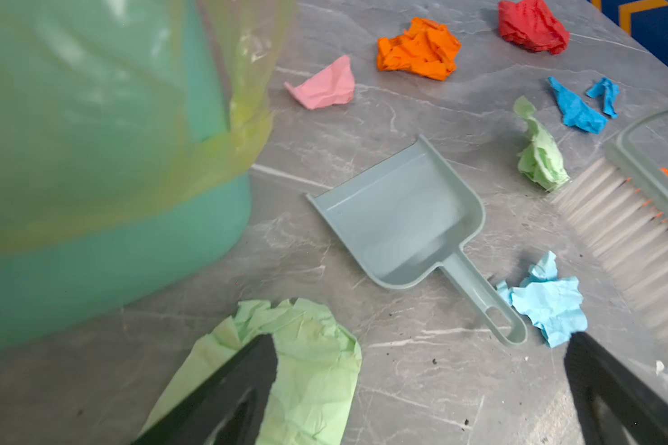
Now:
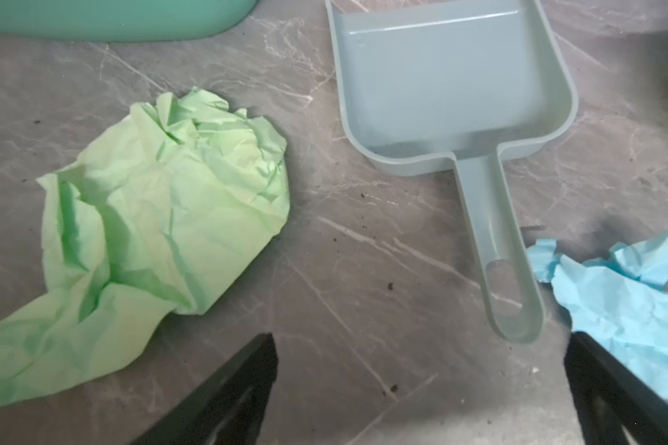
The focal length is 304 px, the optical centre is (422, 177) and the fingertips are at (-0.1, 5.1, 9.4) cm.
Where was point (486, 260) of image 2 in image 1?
[484, 312]
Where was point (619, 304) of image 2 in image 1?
[545, 297]
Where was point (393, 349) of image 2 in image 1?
[455, 399]
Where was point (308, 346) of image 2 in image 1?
[406, 434]
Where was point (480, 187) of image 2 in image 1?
[460, 271]
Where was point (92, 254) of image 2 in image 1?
out of view
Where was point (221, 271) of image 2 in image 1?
[336, 420]
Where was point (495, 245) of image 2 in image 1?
[482, 300]
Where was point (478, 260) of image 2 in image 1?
[481, 314]
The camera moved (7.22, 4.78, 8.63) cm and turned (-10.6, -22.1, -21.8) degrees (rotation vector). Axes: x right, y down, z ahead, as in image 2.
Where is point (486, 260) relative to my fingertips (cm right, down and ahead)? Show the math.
Same point in image 1: (484, 312)
Lens distortion: small, but non-square pixels can throw off triangulation
Depth ≈ 12.7 cm
Right of the camera ≈ 2.7 cm
Down from the camera ≈ 3.3 cm
From the fingertips = (right, down, depth) - fingertips = (2.7, 3.3, 12.7) - (-0.1, 5.1, 9.4) = (2.8, -1.8, 3.3) cm
Would the fingertips close on that exact spot? no
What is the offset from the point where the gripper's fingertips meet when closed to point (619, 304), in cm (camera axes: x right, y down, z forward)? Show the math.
Same point in image 1: (545, 297)
Lens distortion: small, but non-square pixels can throw off triangulation
Depth ≈ 13.5 cm
Right of the camera ≈ 8.8 cm
Down from the camera ≈ 5.3 cm
From the fingertips = (right, down, depth) - fingertips = (8.8, 5.3, 13.5) - (-0.1, 5.1, 9.4) = (8.9, 0.2, 4.1) cm
Would the fingertips close on that exact spot? no
